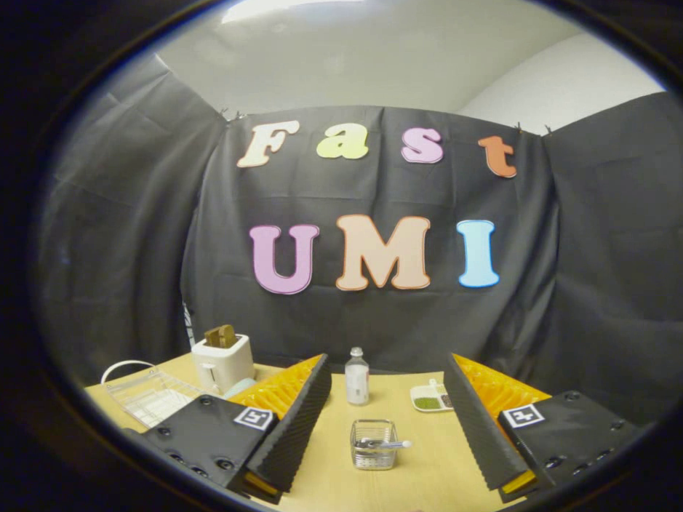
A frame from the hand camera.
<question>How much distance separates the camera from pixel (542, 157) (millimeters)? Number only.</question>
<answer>830</answer>
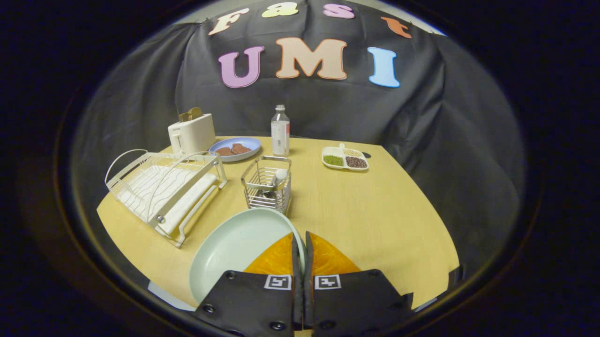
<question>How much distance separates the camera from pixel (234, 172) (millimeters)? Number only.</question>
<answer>450</answer>
